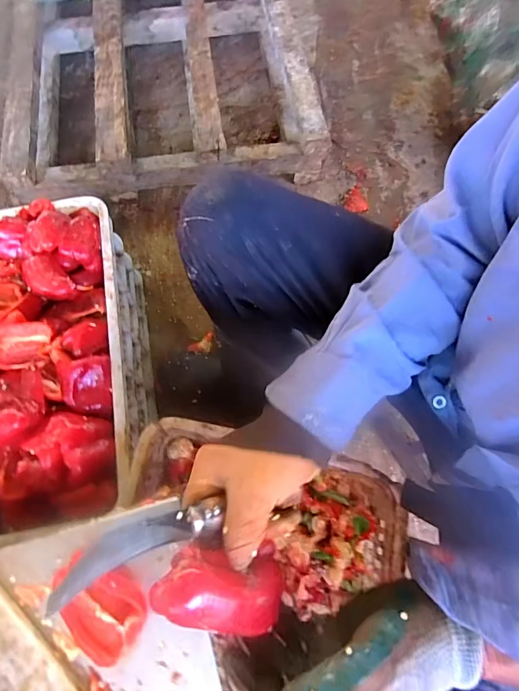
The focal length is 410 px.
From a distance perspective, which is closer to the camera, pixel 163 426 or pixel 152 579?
pixel 152 579

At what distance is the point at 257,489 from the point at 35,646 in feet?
0.886

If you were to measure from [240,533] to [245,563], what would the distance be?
26 millimetres

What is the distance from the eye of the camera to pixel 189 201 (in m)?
0.420

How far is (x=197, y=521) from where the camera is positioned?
1.096 ft

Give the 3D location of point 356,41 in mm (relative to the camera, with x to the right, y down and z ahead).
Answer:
(286, -921, 1166)

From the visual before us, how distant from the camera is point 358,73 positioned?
113.3 cm

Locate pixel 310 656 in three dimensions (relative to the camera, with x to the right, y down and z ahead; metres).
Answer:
(0.037, 0.246, 0.364)

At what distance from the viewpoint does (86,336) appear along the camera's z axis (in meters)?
0.584

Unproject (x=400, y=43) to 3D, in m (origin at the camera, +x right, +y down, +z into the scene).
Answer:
(0.412, -0.903, 1.163)

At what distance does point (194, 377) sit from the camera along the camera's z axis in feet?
2.623

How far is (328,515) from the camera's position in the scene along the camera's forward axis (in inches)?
23.83

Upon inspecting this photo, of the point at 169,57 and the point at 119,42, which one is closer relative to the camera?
the point at 119,42

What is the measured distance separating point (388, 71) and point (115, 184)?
0.857 m

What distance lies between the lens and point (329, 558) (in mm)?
599

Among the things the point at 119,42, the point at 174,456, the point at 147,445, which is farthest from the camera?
the point at 119,42

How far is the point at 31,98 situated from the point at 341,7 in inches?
38.91

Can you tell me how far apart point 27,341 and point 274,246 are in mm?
391

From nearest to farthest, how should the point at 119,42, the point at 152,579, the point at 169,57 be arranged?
the point at 152,579 → the point at 119,42 → the point at 169,57

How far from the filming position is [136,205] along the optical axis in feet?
3.162

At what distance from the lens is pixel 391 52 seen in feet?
3.765

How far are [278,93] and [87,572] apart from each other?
44.36 inches

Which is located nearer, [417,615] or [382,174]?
[417,615]
